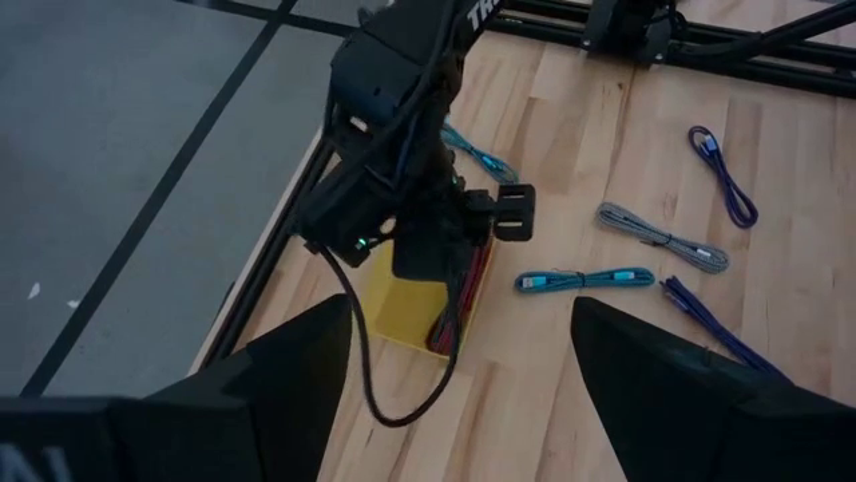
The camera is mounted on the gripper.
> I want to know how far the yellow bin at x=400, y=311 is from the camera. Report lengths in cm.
Around 54.5 cm.
